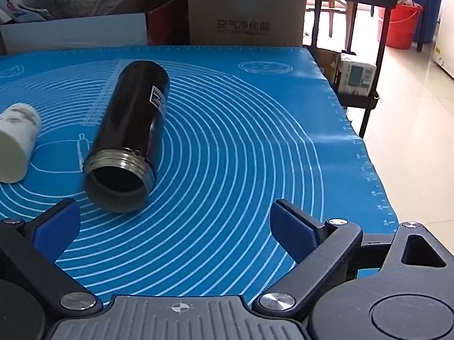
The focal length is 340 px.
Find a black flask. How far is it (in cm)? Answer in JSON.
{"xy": [132, 134], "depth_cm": 28.8}
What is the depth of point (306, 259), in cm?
7.3
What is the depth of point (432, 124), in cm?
114.5
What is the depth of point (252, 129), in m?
0.39
